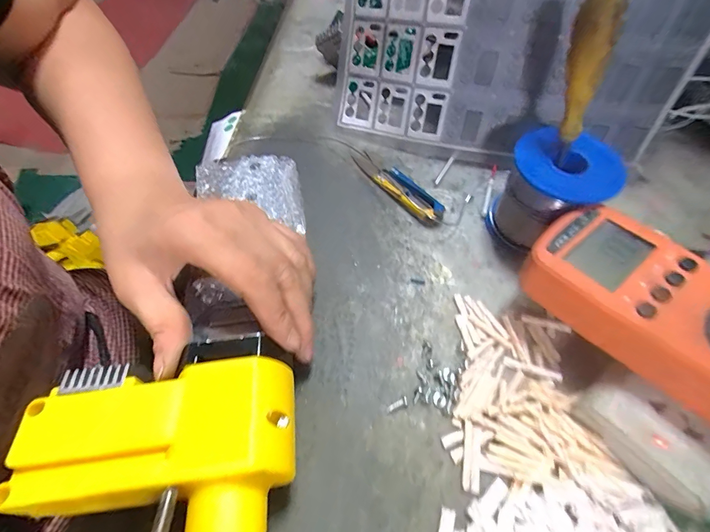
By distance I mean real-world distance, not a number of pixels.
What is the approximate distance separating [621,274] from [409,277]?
0.121 meters

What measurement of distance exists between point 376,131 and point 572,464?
280mm

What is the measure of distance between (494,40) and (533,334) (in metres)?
0.215

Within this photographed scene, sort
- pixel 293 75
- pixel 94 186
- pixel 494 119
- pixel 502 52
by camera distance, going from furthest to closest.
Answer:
pixel 293 75, pixel 494 119, pixel 502 52, pixel 94 186

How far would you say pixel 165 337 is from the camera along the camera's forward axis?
0.177 metres

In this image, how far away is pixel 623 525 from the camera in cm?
17.3

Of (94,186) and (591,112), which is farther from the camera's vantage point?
(591,112)

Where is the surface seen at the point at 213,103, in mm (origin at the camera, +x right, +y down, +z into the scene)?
(-805, -926, 2026)

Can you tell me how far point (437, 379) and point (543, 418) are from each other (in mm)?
60

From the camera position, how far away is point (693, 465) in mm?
164

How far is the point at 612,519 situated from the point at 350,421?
135 millimetres

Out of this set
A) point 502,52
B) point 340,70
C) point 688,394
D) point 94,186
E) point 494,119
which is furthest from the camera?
point 340,70

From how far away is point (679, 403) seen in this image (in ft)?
0.582

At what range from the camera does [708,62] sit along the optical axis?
1.012 ft

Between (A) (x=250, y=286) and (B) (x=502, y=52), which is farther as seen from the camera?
(B) (x=502, y=52)

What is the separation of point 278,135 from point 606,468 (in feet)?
1.100

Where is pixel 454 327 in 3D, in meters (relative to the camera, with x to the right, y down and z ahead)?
(0.065, 0.040, 0.233)

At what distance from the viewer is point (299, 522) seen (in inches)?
6.99

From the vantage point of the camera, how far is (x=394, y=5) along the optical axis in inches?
10.86

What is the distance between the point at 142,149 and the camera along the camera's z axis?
0.230 meters

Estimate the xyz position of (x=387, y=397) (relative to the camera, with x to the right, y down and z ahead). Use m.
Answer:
(0.019, 0.077, 0.207)

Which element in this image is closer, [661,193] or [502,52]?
[502,52]

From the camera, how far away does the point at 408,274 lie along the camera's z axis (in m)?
0.254
